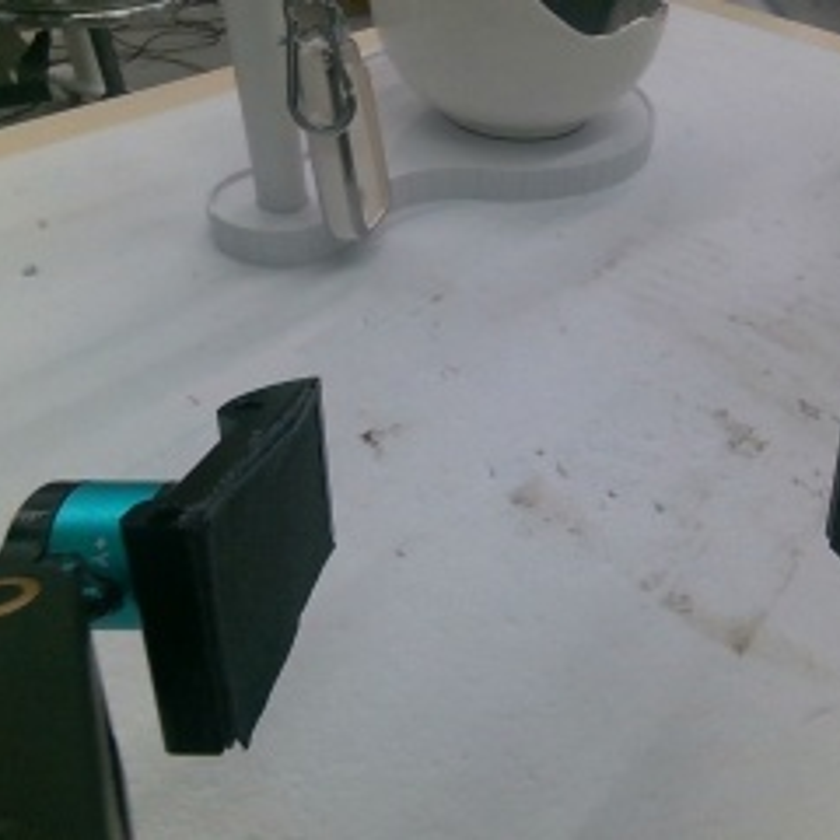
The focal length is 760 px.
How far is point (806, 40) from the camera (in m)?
0.556
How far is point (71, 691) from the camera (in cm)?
5.5
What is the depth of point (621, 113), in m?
0.385
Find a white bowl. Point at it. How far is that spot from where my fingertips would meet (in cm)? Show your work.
Where the fingertips would meet: at (584, 463), depth: about 11.2 cm
White bowl: at (491, 57), depth: about 30.9 cm
Forward = object depth - fingertip depth = 30.9 - 11.2 = 19.7 cm
Right of the fingertips: about -1.9 cm
Down from the fingertips: about -15.4 cm
Distance = sqrt(forward^2 + right^2 + down^2) = sqrt(19.7^2 + (-1.9)^2 + (-15.4)^2) = 25.1 cm
